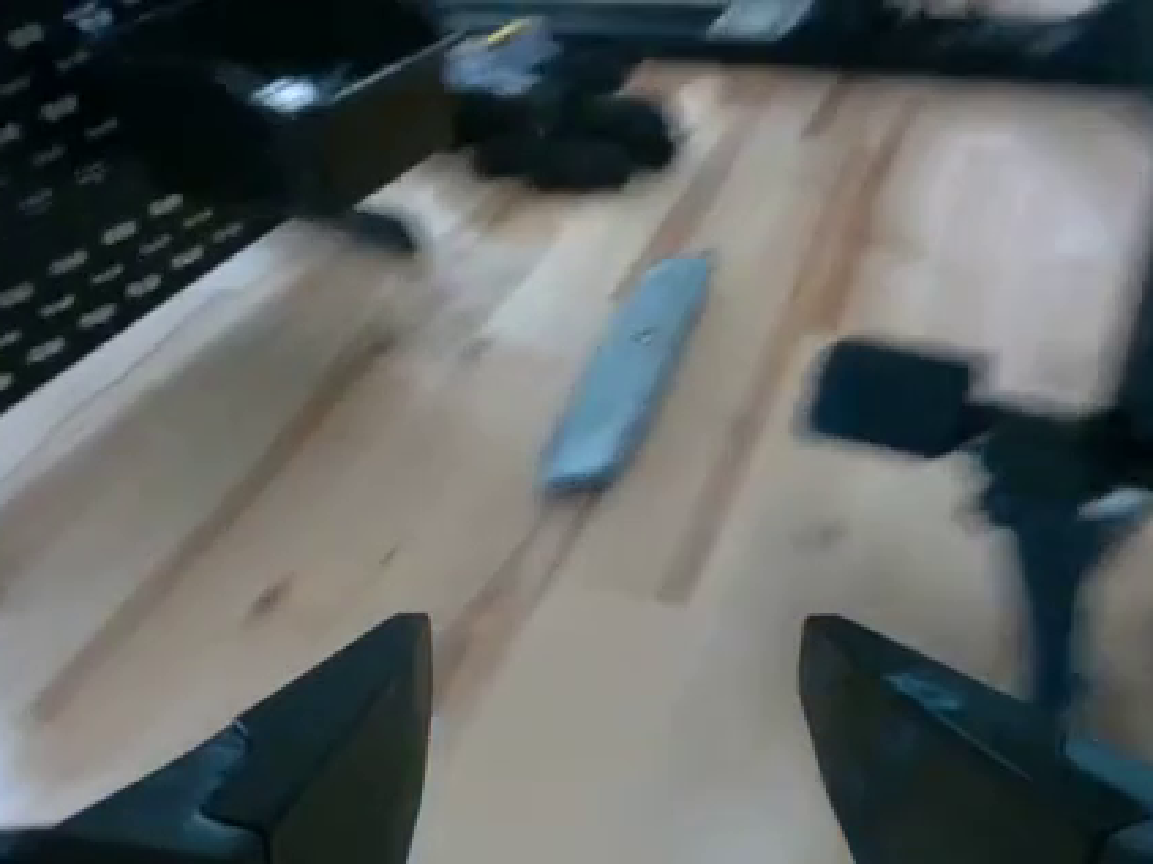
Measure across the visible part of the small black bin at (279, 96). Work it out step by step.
True span ≈ 12.6 cm
Opposite edges: (115, 106), (448, 106)
Span in the image = 448 − 115 = 333 px
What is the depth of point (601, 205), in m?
0.46
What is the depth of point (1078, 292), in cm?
37.0
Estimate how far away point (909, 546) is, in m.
0.28
